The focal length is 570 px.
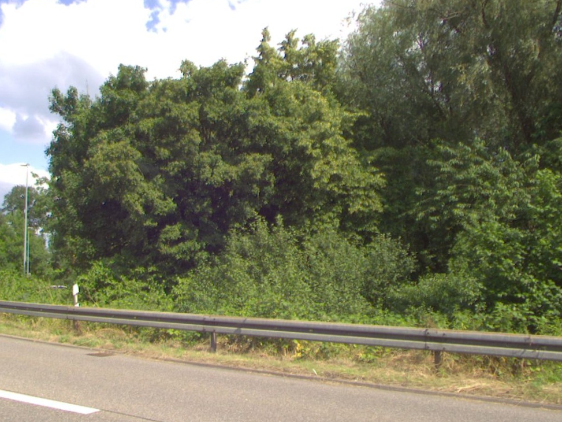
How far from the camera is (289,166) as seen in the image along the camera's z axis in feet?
79.5

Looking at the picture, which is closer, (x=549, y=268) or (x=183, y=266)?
(x=549, y=268)

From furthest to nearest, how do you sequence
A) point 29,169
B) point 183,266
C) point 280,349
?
point 29,169, point 183,266, point 280,349

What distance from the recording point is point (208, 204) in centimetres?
2190

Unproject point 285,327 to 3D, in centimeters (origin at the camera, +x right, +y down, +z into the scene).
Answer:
(5, 188, 956)

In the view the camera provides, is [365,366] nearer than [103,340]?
Yes

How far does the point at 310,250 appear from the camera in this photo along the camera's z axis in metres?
22.2

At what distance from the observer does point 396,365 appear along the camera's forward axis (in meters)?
9.32

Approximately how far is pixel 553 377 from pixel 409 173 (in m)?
18.7

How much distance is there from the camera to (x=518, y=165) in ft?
67.9

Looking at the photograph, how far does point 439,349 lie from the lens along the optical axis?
844 centimetres

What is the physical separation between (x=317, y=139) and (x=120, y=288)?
9.89 meters

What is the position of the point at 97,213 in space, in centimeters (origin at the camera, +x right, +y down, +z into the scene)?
(-877, 4, 2628)

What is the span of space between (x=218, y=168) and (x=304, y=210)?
4749mm

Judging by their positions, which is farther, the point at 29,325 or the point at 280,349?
the point at 29,325

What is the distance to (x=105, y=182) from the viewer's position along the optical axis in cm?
2015

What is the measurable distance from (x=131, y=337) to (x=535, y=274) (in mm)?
8313

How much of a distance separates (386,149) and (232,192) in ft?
22.3

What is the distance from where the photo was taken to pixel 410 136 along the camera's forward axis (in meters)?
27.3

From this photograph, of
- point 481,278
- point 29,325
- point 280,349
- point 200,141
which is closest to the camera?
point 280,349

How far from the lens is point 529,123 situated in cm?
2472

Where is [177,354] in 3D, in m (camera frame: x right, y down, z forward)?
(-1.92, 2.55, 10.23)

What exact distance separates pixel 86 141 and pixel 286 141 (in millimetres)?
10365
